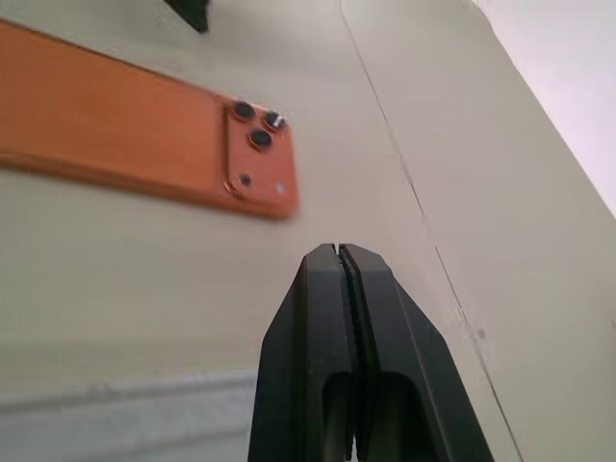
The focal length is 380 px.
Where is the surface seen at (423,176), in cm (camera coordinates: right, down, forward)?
(9.7, -4.4, 30.8)

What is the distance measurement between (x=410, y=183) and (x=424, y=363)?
0.247m

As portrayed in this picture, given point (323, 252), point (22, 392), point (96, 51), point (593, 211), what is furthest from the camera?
point (593, 211)

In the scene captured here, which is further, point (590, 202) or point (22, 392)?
point (590, 202)

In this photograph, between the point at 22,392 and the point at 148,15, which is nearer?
the point at 22,392

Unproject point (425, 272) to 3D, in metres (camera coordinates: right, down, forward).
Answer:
(0.081, 0.028, 0.249)

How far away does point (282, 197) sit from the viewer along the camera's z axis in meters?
0.207

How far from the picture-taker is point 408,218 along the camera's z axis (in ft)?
0.884

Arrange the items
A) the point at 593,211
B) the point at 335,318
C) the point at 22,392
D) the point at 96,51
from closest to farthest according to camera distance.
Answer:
1. the point at 335,318
2. the point at 22,392
3. the point at 96,51
4. the point at 593,211

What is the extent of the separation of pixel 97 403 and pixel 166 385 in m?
0.023

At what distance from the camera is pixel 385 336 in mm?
64

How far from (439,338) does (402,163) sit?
254mm

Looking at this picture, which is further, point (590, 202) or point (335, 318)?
point (590, 202)

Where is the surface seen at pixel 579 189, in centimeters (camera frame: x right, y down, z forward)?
(34.9, -5.2, 47.3)

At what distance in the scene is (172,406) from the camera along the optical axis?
13.5 centimetres

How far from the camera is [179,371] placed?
142 mm

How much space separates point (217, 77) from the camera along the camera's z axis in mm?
246

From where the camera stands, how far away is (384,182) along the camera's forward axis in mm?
278

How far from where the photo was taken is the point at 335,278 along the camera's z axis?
7.7cm

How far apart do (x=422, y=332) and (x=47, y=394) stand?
121 millimetres

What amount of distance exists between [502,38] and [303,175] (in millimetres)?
565

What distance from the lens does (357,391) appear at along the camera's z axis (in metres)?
0.061

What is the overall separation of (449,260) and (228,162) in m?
0.168
